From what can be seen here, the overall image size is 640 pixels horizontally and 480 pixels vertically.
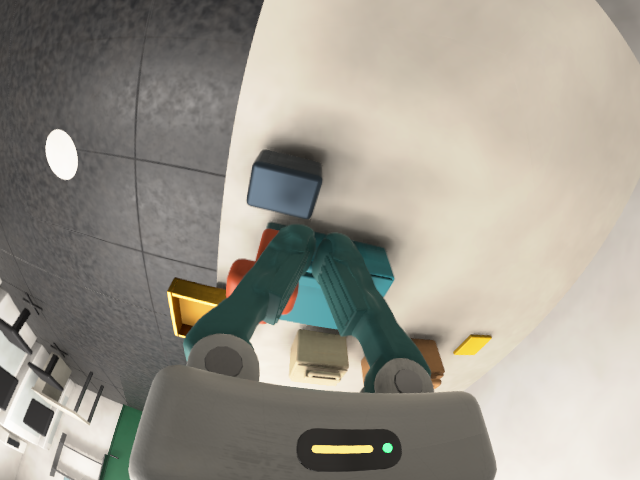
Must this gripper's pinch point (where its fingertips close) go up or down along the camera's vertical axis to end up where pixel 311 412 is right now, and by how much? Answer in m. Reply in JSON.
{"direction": "down", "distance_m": 0.027}

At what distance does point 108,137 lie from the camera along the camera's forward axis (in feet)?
3.392

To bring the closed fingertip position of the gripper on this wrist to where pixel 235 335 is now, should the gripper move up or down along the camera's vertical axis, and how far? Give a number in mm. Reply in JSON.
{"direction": "down", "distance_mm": 22}

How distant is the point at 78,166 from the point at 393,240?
1.697 metres

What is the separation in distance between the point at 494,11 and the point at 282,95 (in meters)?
0.261

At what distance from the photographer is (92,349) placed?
2.260 m

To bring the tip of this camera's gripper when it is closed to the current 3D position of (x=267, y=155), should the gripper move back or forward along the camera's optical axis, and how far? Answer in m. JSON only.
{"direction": "forward", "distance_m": 0.142}

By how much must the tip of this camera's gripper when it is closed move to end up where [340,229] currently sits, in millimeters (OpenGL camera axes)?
(29, 17, -224)

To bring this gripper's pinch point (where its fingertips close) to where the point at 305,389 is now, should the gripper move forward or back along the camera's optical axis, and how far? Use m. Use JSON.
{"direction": "back", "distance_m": 0.076}

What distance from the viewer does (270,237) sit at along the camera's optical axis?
21.8cm

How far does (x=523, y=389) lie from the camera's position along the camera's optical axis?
830mm

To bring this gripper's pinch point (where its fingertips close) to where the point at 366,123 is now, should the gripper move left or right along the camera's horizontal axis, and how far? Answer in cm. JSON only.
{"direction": "right", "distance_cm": 5.2}

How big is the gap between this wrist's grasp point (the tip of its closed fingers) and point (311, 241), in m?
0.014

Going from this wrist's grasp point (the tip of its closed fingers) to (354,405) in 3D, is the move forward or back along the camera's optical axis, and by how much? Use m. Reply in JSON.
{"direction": "back", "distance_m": 0.078}

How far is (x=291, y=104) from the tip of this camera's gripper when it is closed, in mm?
198

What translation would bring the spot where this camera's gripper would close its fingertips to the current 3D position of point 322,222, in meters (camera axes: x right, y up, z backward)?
(0.006, 0.025, -0.217)

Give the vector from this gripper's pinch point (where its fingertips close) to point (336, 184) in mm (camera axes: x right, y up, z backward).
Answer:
(22, 67, -188)

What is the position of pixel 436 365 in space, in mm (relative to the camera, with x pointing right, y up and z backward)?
(217, -233, -444)

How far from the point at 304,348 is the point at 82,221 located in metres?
1.762

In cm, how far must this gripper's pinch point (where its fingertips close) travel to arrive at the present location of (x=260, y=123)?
20.2
